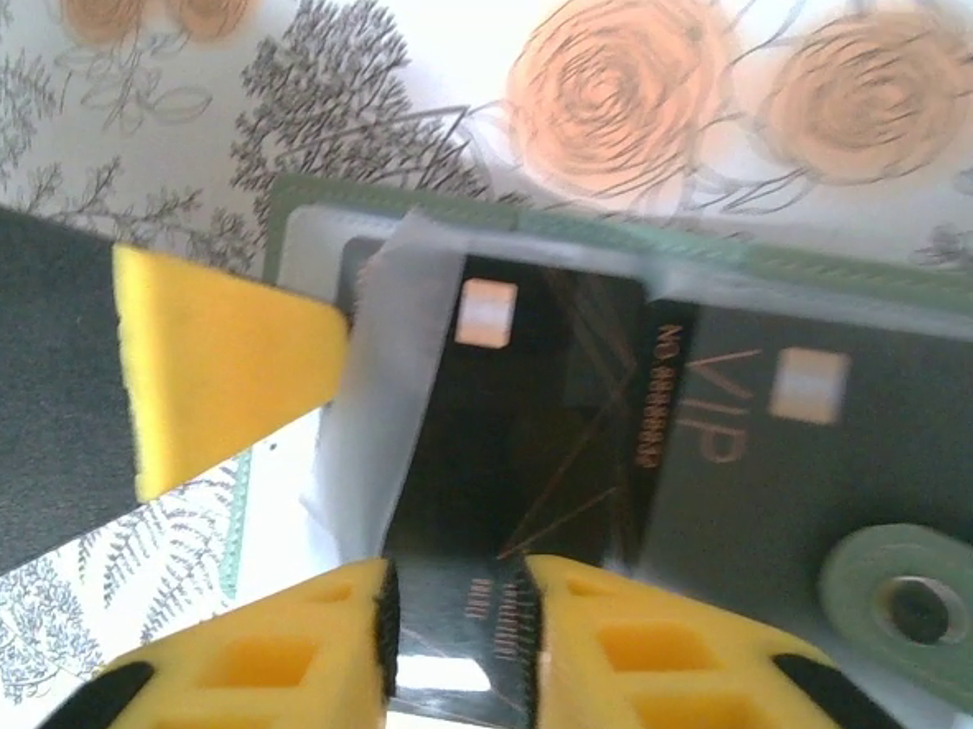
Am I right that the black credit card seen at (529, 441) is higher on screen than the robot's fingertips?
Yes.
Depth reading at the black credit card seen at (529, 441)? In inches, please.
5 inches.
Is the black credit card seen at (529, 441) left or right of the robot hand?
Right.
